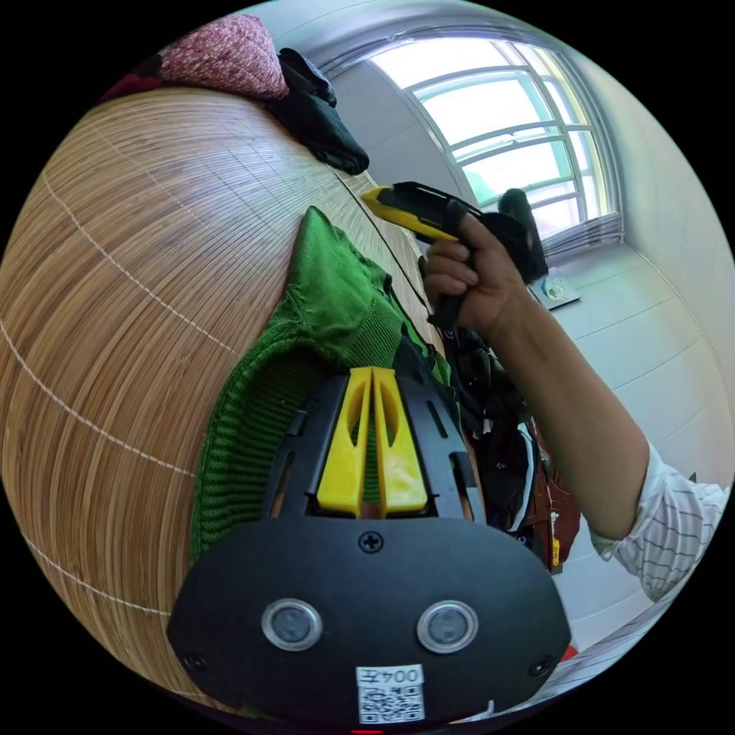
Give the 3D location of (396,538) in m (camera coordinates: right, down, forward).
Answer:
(0.006, 0.042, 0.046)

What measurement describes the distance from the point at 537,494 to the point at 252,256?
1915 mm

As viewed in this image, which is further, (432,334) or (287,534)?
(432,334)

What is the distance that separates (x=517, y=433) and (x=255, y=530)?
1226 mm

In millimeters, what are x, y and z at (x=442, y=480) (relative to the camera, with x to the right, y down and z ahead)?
(24, 36, 67)

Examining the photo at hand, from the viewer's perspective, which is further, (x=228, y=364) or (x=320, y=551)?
(x=228, y=364)

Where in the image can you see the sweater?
[322,305]

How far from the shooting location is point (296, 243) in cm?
25.6

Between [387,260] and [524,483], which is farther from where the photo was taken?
[524,483]

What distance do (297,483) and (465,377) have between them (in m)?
0.869

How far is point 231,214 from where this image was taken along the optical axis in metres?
0.180

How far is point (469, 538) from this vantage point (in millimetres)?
45

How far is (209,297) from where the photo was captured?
0.485 feet

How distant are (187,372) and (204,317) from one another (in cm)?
5.0

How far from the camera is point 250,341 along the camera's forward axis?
177 mm

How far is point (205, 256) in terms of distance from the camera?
0.487 ft

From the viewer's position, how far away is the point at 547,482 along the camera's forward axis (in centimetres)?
118.9

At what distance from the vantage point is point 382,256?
52.4cm
